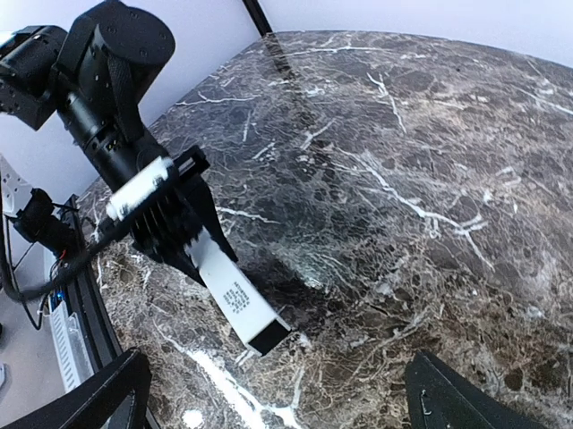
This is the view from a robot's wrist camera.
**Which is at less depth: pixel 331,56 or pixel 195,30? Answer in a sentence.**
Between pixel 331,56 and pixel 195,30, the lens is nearest to pixel 331,56.

**Tell me how far into the scene pixel 217,357 sits, measured from the camera. Answer in a sentence.**
Pixel 217,357 sits 266 millimetres from the camera.

**pixel 256,337 or pixel 339,238 nearer to camera
Answer in a sentence.**
Pixel 256,337 and pixel 339,238 differ in depth, and the closer of them is pixel 256,337.

**When you look at this photo, can you tell me which of the two, pixel 332,156 or pixel 183,334, is positioned farther away from the camera that took it? Answer in a sentence.**
Seen from the camera, of pixel 332,156 and pixel 183,334 the further one is pixel 332,156.

